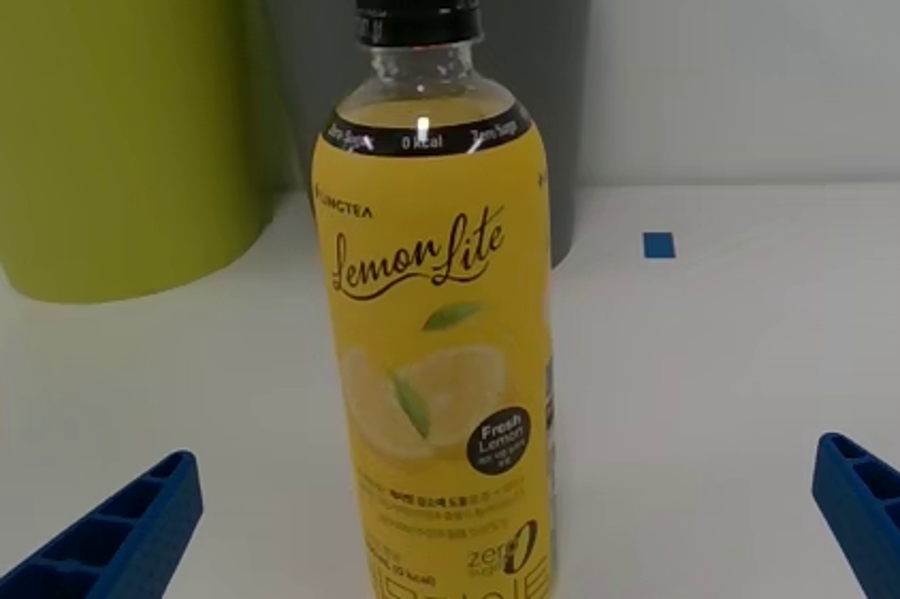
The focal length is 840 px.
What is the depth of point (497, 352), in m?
0.216
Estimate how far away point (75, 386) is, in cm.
40.2
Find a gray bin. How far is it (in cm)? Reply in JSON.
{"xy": [538, 11], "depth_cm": 41.2}
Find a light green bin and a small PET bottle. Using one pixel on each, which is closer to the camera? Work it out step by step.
Light green bin: at (116, 88), depth ~ 43.4 cm
Small PET bottle: at (438, 310), depth ~ 20.7 cm
Comparison: 20.7 < 43.4
Answer: small PET bottle
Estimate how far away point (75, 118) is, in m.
0.432
